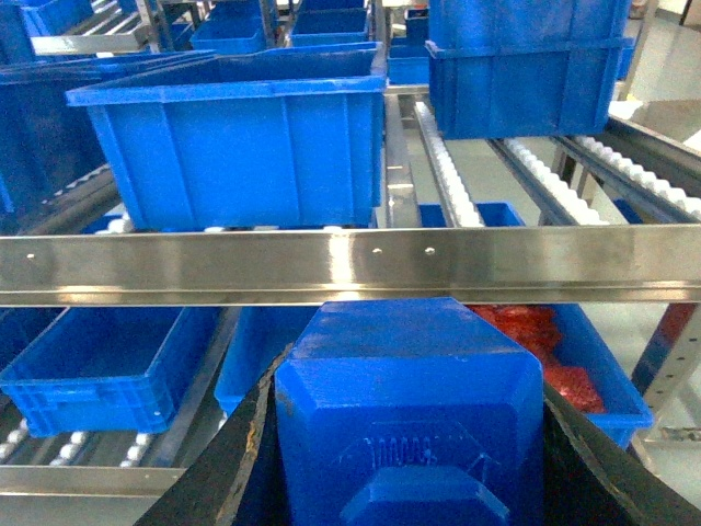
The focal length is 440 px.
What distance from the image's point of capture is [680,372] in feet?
2.686

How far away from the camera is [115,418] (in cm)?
94.0

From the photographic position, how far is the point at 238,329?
3.295 feet

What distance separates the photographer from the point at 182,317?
1072 mm

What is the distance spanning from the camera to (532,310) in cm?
109.8

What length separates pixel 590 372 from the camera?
920 millimetres

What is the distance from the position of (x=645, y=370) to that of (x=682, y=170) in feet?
1.293

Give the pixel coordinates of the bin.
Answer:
[104, 367]

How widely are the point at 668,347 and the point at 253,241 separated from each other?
75.4 centimetres

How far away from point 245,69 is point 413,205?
45.0cm

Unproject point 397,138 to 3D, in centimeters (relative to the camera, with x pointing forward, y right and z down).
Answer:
(84.4, 7.1, -25.6)

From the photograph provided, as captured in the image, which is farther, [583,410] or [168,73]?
[583,410]

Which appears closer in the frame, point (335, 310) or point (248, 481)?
point (248, 481)

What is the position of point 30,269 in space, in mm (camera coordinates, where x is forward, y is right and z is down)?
(537, -404, -3)

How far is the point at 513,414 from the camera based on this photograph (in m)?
0.069

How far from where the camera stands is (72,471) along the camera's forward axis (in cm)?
87.7

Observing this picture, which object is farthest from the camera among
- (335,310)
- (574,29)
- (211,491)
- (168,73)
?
(574,29)

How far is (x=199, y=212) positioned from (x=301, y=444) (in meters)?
0.527
